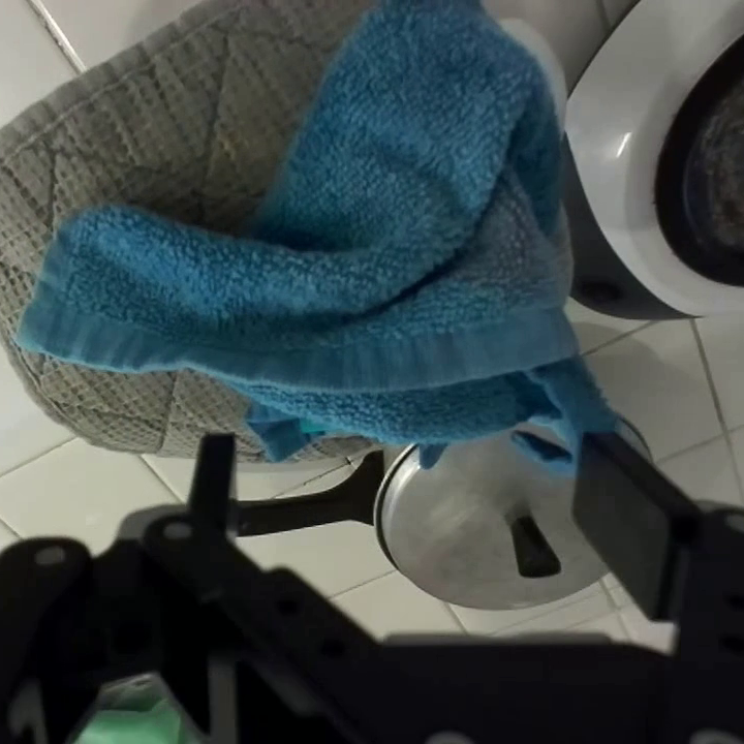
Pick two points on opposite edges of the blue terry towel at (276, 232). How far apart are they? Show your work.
Real size ~ 14.9 cm
Endpoints: (53, 243), (563, 218)
Size in pixels = sqrt((563 - 53)**2 + (243 - 218)**2) = 511 px
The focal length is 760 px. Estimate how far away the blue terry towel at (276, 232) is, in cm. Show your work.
Depth = focal length * real size / size in pixels = 760 * 14.9 / 511 = 22.2 cm
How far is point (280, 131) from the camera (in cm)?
23.3
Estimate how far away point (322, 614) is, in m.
0.092
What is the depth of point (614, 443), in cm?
15.2
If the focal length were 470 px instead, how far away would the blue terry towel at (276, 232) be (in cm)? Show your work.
Depth = focal length * real size / size in pixels = 470 * 14.9 / 511 = 13.7 cm
